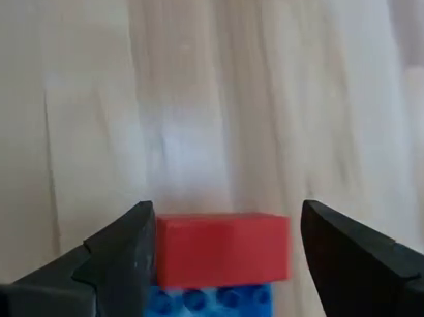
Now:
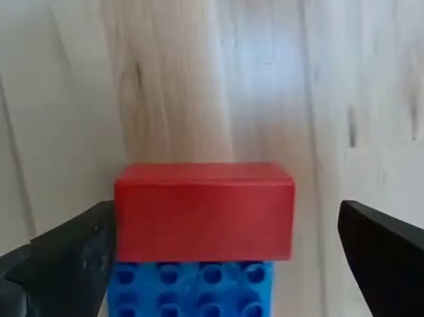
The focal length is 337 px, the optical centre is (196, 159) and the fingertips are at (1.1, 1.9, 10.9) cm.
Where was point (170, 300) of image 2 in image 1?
out of view
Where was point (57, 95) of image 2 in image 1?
[97, 161]
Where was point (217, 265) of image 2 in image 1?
[233, 291]
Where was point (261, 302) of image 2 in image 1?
out of view
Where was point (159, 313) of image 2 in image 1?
out of view
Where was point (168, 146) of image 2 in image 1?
[185, 201]
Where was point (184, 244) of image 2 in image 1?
[210, 271]
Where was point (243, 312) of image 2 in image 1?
out of view
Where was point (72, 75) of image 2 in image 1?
[111, 145]
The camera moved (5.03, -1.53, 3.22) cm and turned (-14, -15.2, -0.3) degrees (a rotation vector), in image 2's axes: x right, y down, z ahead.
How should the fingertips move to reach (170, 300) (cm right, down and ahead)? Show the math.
Same point in image 1: out of view, so can't triangulate
Depth ≈ 12.3 cm
Right of the camera = (x − centre x) × depth ÷ focal length = (170 − 196) × 12.3 ÷ 337 = -0.9 cm
Down from the camera = (y − centre y) × depth ÷ focal length = (300 − 159) × 12.3 ÷ 337 = 5.1 cm
From the fingertips = (right, down, depth) − fingertips = (-0.9, 5.1, 12.3) − (1.1, 1.9, 10.9) = (-2.0, 3.2, 1.4) cm
Is that point where the fingertips would close? no
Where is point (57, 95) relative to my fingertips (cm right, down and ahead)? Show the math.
Same point in image 1: (97, 161)
Lens distortion: small
Corrected for the turn = (97, 161) rotated by (14, 15.2, 0.3) degrees = (188, 78)
Disparity in x = 188 − 57 = 131 px
Pixels from centre = 188 − 196 = -8 px
Depth = (focal length × move right − pixels from centre × move ahead) ÷ disparity = (337 × 5.03 − (-8) × 3.22) ÷ 131 = (1695.11 − (-25.76)) ÷ 131 = 1720.87 ÷ 131 = 13.1 cm
Right of the camera = (x − centre x) × depth ÷ focal length = (57 − 196) × 13.1 ÷ 337 = -5.4 cm
Down from the camera = (y − centre y) × depth ÷ focal length = (95 − 159) × 13.1 ÷ 337 = -2.5 cm
From the fingertips = (right, down, depth) − fingertips = (-5.4, -2.5, 13.1) − (1.1, 1.9, 10.9) = (-6.5, -4.4, 2.2) cm
Is that point where the fingertips would close? no
